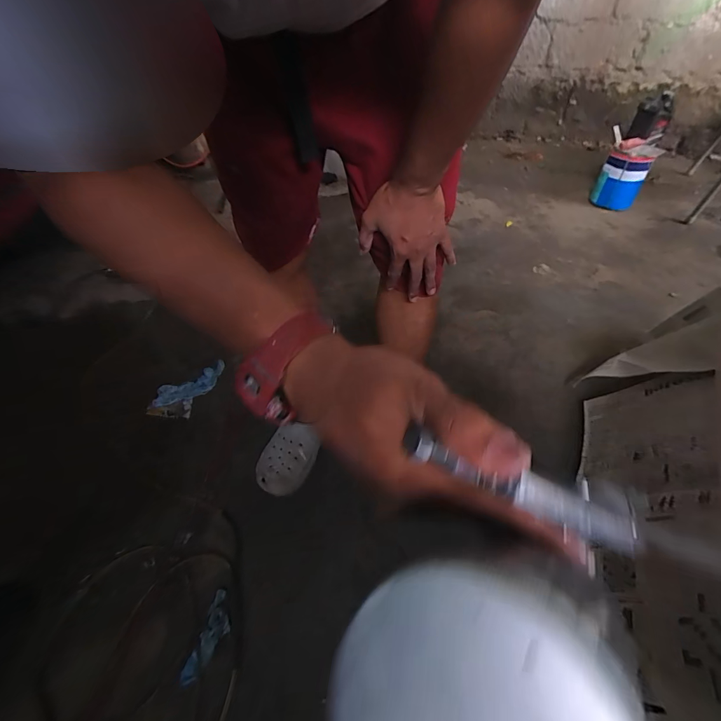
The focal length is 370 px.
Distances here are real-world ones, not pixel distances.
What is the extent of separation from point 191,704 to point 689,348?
105.9cm

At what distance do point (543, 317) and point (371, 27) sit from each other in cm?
97.2

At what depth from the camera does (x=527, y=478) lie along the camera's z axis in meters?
0.160

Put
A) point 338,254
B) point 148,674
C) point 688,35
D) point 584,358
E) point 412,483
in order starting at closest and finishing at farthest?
1. point 412,483
2. point 148,674
3. point 584,358
4. point 338,254
5. point 688,35

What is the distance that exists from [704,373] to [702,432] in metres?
0.143

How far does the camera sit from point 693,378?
0.684 meters

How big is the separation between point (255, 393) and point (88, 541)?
1.159 meters

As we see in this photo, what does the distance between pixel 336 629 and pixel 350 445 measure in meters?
0.594

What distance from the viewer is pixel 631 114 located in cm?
199.9

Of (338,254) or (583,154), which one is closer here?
(338,254)

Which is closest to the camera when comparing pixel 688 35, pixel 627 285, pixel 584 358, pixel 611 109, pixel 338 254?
pixel 584 358

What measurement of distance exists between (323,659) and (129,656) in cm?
31.9

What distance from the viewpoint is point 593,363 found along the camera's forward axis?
100.1 cm

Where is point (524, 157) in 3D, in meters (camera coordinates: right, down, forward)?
(0.897, -1.109, 1.996)

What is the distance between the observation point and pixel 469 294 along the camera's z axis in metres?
1.269

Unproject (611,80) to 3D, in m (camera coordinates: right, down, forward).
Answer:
(1.345, -1.506, 1.958)

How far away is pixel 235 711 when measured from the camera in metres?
0.565

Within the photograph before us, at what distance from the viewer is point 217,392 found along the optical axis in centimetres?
100.7

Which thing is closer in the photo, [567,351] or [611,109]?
[567,351]

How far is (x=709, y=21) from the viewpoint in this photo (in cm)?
166.6

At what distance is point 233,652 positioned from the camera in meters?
0.619

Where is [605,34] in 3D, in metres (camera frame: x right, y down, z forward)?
(1.247, -1.662, 1.854)

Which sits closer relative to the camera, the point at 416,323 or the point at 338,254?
the point at 416,323
